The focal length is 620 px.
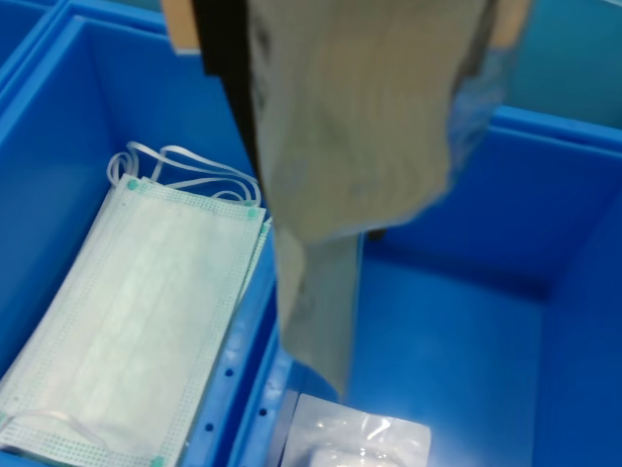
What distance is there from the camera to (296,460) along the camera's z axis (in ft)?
1.085

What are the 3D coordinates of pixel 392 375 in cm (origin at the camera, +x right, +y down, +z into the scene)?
(4.8, 8.4, 36.8)

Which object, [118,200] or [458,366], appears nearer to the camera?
[458,366]

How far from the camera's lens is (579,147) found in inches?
12.24

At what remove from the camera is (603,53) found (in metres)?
0.450

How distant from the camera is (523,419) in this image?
0.360 meters

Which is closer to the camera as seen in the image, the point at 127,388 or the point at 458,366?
the point at 127,388

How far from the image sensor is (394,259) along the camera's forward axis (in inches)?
16.41

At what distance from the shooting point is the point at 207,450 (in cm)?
22.6

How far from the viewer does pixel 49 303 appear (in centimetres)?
37.0

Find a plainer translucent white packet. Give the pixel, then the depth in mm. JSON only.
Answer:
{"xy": [353, 450], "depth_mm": 333}

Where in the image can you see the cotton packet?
[357,141]

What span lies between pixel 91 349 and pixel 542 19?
37.0cm

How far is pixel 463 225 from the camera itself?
38.0 cm

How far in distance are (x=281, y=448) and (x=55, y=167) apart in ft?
0.641

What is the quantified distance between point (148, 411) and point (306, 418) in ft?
0.276

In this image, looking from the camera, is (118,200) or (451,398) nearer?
(451,398)

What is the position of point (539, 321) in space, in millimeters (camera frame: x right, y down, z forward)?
(144, 56, 397)

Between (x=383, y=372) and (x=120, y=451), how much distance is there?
0.494 feet
